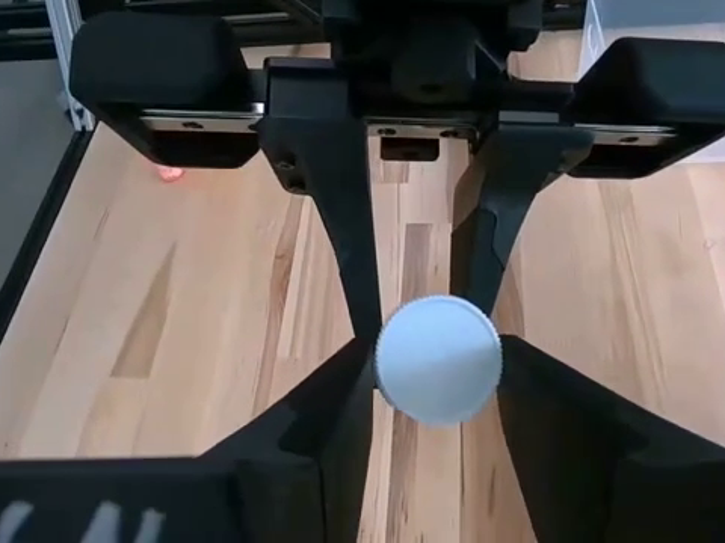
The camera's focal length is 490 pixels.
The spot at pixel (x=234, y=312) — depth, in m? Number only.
0.371

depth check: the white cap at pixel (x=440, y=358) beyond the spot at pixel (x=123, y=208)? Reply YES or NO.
NO.

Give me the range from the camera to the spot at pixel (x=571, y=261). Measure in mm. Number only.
343

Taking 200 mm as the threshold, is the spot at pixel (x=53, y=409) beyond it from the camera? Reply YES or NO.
YES.

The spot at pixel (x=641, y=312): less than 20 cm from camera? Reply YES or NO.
NO.

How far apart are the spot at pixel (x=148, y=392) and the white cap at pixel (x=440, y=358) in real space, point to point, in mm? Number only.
314

